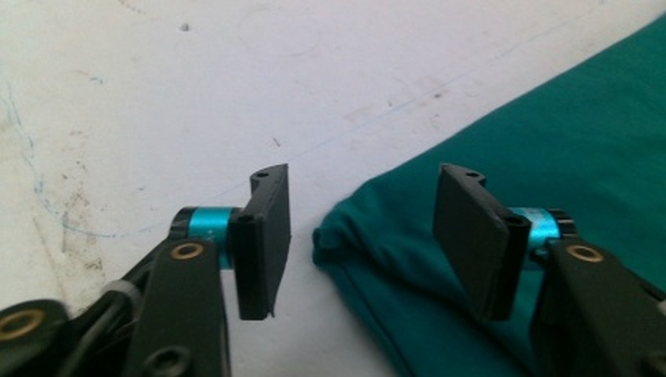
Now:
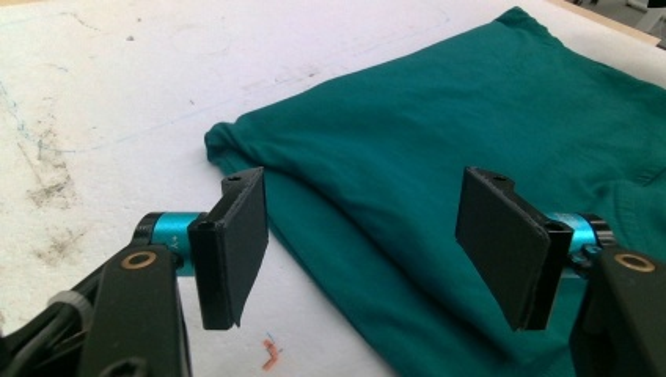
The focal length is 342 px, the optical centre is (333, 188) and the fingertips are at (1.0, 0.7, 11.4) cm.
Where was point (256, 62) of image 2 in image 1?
[359, 70]
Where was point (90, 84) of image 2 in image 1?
[133, 106]
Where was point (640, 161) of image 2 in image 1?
out of view
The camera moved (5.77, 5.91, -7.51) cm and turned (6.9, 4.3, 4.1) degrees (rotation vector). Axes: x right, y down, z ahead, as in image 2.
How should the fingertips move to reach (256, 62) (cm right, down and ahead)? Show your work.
In image 1: (359, 70)
Lens distortion: small
With the camera's turn undone = (359, 70) rotated by (-6.9, -4.3, -4.1) degrees = (326, 114)
Shift in x = 326 - 256 = 70 px
Pixels from centre = 326 - 333 = -7 px
Depth = (focal length * move right - pixels from centre * move ahead) / shift = (342 * 5.77 - (-7) * (-7.51)) / 70 = (1973.34 - 52.57) / 70 = 1920.77 / 70 = 27.4 cm
Right of the camera = (x - centre x) * depth / focal length = (256 - 333) * 27.4 / 342 = -6.2 cm
Down from the camera = (y - centre y) * depth / focal length = (62 - 188) * 27.4 / 342 = -10.1 cm
Offset = (right, down, depth) - fingertips = (-6.2, -10.1, 27.4) - (1.0, 0.7, 11.4) = (-7.2, -10.8, 16.0) cm
Between the fingers? no
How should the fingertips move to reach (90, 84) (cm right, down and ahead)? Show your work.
In image 1: (133, 106)
Lens distortion: small
With the camera's turn undone = (133, 106) rotated by (-6.9, -4.3, -4.1) degrees = (97, 161)
Shift in y = 161 - 84 = 77 px
Pixels from centre = 161 - 188 = -27 px
Depth = (focal length * move down - pixels from centre * move ahead) / shift = (342 * 5.91 - (-27) * (-7.51)) / 77 = (2021.22 - 202.77) / 77 = 1818.45 / 77 = 23.6 cm
Right of the camera ~ -17.0 cm
Down from the camera ~ -7.3 cm
Offset = (right, down, depth) - fingertips = (-17.0, -7.3, 23.6) - (1.0, 0.7, 11.4) = (-18.0, -8.0, 12.2) cm
Between the fingers? no
